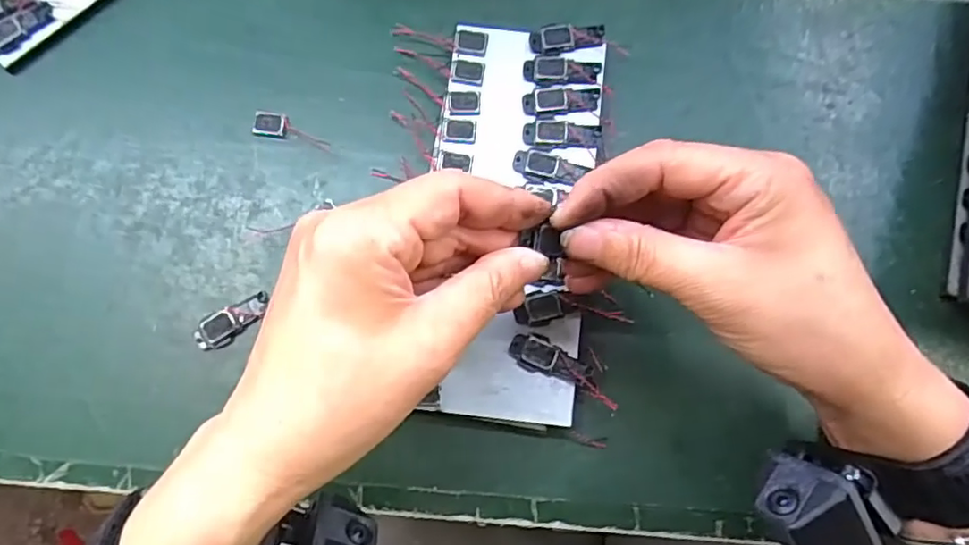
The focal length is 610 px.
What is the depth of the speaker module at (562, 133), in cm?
31.3
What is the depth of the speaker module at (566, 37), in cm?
32.3
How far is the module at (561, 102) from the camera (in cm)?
31.6
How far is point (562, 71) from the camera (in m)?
0.32
